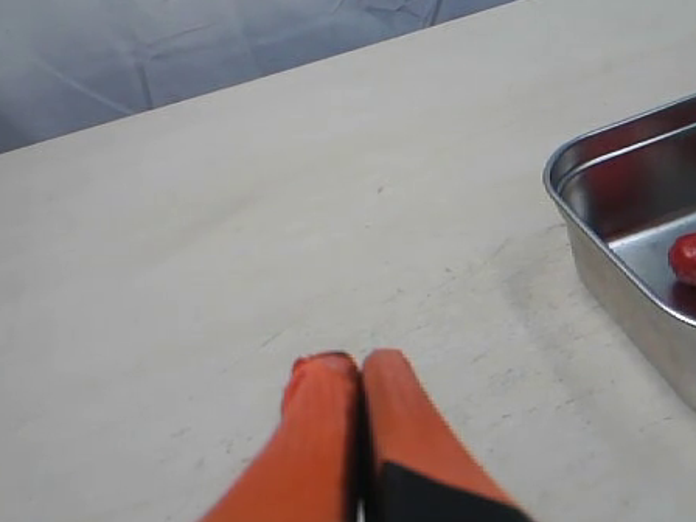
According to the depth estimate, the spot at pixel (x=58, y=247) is 53.7 cm from the camera.
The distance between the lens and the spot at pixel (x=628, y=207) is 39.4 cm.
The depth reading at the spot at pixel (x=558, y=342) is 36.0 cm.
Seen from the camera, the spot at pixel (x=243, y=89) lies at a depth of 67.5 cm.
